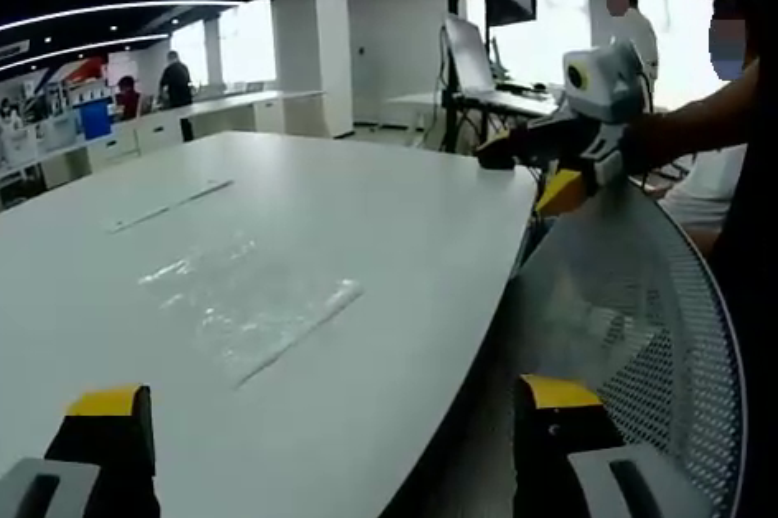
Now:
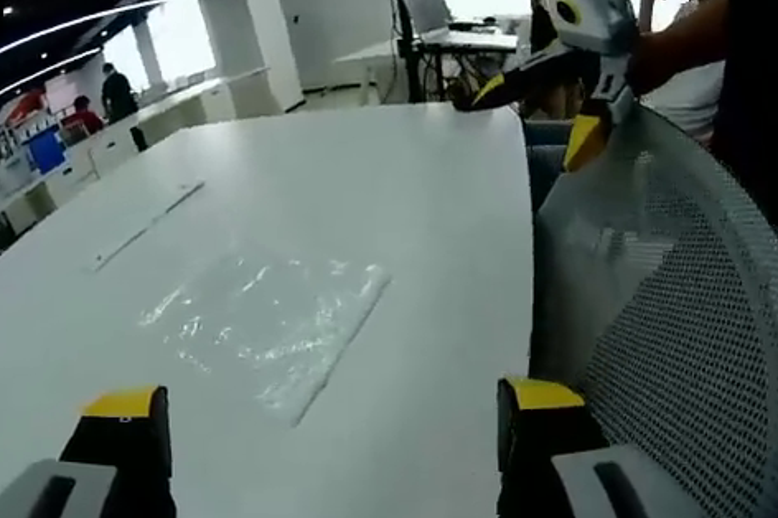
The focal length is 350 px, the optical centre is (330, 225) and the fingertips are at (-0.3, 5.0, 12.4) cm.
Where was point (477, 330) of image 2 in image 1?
[424, 350]
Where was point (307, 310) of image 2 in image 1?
[283, 302]
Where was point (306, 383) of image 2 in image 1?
[262, 356]
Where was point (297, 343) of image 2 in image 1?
[265, 325]
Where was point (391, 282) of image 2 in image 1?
[361, 297]
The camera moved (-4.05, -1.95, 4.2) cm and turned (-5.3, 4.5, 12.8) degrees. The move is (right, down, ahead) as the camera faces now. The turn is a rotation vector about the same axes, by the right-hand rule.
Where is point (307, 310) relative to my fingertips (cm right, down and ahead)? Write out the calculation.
Same point in image 1: (283, 302)
Lens distortion: small
With the camera's turn undone = (283, 302) rotated by (5.3, -4.5, -12.8) degrees = (271, 281)
Parallax in x = 271 − 307 = -36 px
Pixels from centre = 271 − 330 = -59 px
Depth = (focal length × move right − pixels from centre × move ahead) ÷ parallax = (350 × (-4.05) − (-59) × 4.2) ÷ (-36) = (-1417.5 − (-247.8)) ÷ (-36) = -1169.7 ÷ (-36) = 32.5 cm
Right of the camera ≈ -2.2 cm
Down from the camera ≈ 8.1 cm
Offset = (right, down, depth) − fingertips = (-2.2, 8.1, 32.5) − (-0.3, 5.0, 12.4) = (-1.9, 3.1, 20.1) cm
Between the fingers? no
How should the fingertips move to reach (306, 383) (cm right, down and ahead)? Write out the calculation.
Same point in image 1: (262, 356)
Lens distortion: small
With the camera's turn undone = (262, 356) rotated by (5.3, -4.5, -12.8) degrees = (263, 337)
Parallax in y = 337 − 383 = -46 px
Pixels from centre = 337 − 225 = 112 px
Depth = (focal length × move down − pixels from centre × move ahead) ÷ parallax = (350 × (-1.95) − 112 × 4.2) ÷ (-46) = (-682.5 − 470.4) ÷ (-46) = -1152.9 ÷ (-46) = 25.1 cm
Right of the camera ≈ -1.8 cm
Down from the camera ≈ 12.2 cm
Offset = (right, down, depth) − fingertips = (-1.8, 12.2, 25.1) − (-0.3, 5.0, 12.4) = (-1.5, 7.2, 12.7) cm
Between the fingers? no
